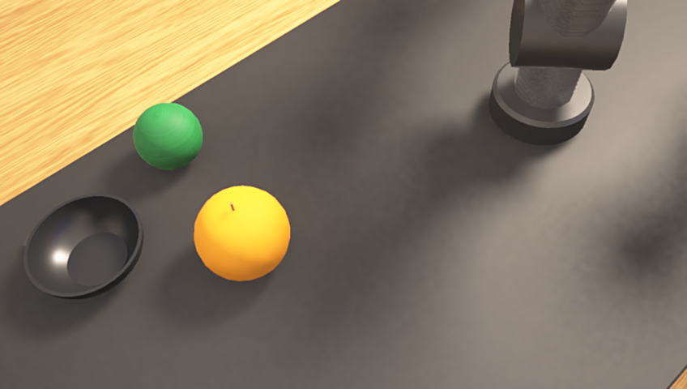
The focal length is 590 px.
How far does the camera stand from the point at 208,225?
48.8cm

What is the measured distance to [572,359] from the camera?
1.579 ft

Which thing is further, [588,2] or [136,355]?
[136,355]

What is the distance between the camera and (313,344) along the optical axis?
19.68 inches

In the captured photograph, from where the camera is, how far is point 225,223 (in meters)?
0.48

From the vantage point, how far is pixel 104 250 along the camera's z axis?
558 mm

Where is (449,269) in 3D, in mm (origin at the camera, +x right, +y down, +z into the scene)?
(95, 67, 532)

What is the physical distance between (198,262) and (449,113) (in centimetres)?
30.1

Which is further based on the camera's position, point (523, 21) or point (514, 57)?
point (514, 57)

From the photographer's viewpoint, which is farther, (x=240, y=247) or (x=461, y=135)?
(x=461, y=135)

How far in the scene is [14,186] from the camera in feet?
4.62

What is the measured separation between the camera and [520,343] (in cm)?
49.1

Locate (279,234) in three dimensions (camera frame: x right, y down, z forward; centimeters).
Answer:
(-5.4, 3.4, 49.7)

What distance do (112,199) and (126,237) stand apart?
0.04 metres

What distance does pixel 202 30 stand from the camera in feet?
5.52

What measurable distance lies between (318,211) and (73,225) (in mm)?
233

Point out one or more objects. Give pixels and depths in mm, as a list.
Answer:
- bowl (84, 246): 561 mm
- ball (168, 136): 561 mm

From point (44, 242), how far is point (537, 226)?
455mm
